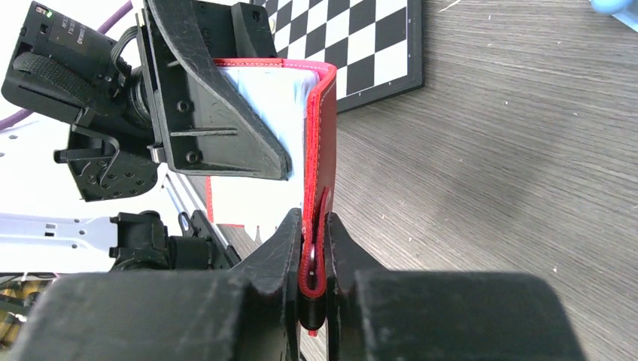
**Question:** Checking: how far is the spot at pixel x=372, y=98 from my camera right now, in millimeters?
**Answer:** 313 millimeters

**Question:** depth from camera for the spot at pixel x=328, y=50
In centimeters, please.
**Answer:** 37.3 centimeters

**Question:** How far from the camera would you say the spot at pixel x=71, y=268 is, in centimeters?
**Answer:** 36.9 centimeters

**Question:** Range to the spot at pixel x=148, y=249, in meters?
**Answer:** 0.416 meters

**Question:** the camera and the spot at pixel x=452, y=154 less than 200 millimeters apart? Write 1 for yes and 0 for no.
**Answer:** 0

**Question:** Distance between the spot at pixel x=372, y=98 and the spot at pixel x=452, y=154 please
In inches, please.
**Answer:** 3.7 inches

